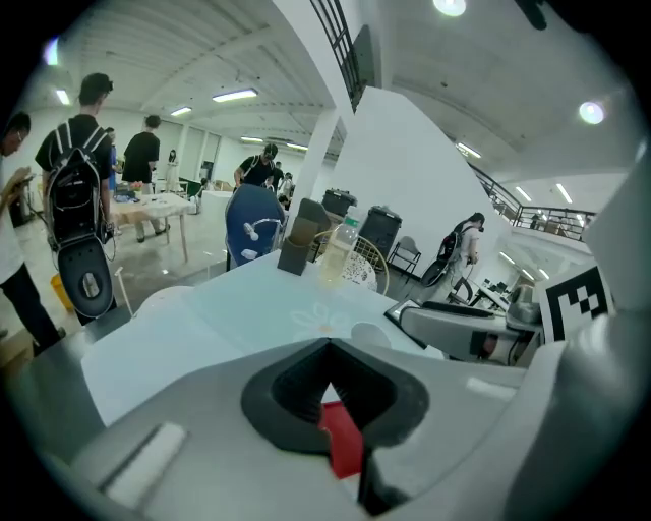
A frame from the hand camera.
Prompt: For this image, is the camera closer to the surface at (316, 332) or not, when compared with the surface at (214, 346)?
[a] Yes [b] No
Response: b

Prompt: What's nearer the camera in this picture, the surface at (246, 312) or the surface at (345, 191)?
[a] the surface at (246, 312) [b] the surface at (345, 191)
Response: a

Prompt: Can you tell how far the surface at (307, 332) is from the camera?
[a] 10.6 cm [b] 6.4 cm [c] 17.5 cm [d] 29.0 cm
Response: d

